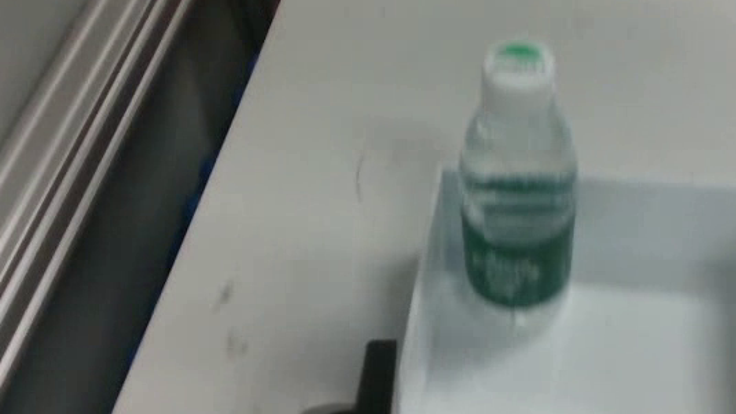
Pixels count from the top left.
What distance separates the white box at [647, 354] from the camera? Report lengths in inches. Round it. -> 18 in.
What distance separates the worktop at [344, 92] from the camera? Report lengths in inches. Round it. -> 24 in.
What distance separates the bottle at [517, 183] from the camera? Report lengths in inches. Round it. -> 15 in.
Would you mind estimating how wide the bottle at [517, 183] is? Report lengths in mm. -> 55 mm.
